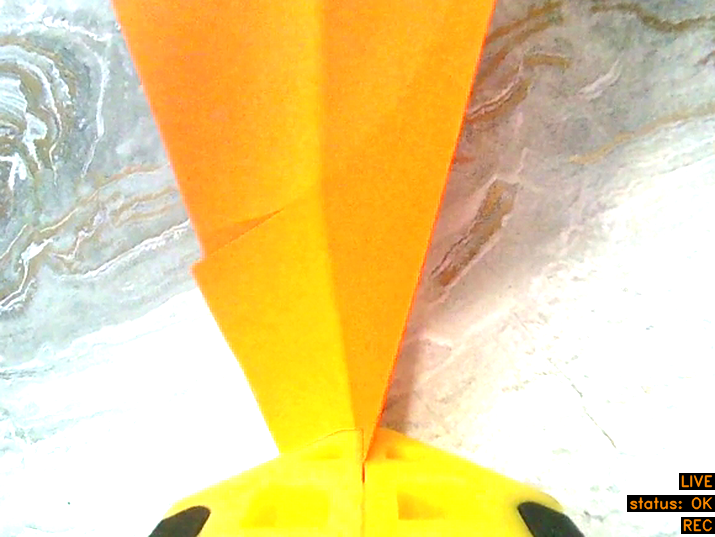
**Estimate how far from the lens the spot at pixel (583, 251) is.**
9.2 centimetres

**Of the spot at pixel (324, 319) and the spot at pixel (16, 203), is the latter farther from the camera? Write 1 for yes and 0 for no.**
1

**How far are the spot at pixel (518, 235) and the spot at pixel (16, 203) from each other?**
13.0 centimetres

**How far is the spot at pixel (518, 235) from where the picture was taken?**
9.5 centimetres

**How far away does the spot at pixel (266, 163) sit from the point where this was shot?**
10.0 centimetres

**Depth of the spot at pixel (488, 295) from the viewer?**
9.7 centimetres

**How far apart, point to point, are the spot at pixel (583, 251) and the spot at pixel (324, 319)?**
5.1 centimetres

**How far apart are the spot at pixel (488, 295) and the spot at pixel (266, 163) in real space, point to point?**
5.3 centimetres

